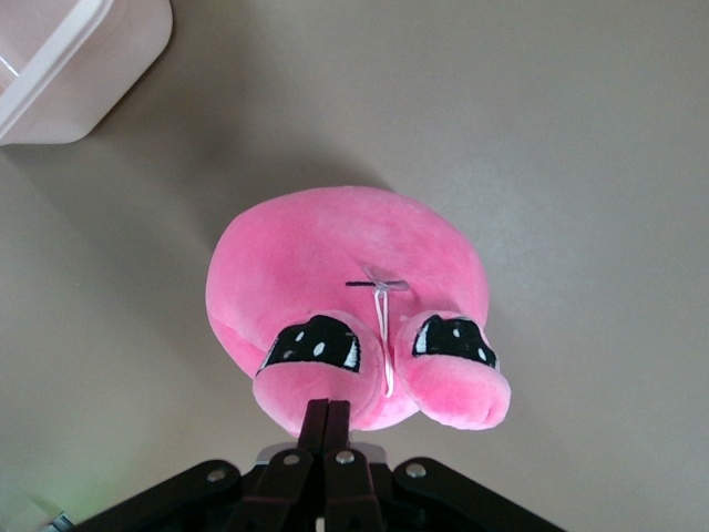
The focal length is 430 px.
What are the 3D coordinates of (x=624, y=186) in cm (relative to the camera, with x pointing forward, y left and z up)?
(40.9, -25.7, 7.8)

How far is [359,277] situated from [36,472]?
0.555m

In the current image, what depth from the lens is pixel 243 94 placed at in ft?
1.377

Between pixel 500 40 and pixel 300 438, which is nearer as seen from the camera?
pixel 300 438

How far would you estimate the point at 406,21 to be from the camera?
39.5 centimetres

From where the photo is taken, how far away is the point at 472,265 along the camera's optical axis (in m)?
0.346

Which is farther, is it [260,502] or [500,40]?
[500,40]

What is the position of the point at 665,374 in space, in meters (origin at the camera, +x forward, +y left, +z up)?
(0.443, -0.322, -0.111)

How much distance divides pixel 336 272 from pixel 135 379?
1.208 feet

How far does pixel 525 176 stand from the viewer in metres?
0.415

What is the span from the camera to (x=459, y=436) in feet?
1.560

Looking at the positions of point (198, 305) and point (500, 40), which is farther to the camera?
point (198, 305)

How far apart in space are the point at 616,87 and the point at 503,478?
422mm

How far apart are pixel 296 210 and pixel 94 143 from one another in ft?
0.948

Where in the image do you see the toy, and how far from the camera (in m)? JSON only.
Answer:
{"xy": [331, 278], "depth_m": 0.247}

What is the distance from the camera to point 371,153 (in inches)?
16.60

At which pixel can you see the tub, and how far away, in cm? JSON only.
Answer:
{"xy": [78, 67], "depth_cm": 31.6}

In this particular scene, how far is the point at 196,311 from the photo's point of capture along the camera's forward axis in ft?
1.540

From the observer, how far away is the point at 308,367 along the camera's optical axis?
6.63 inches
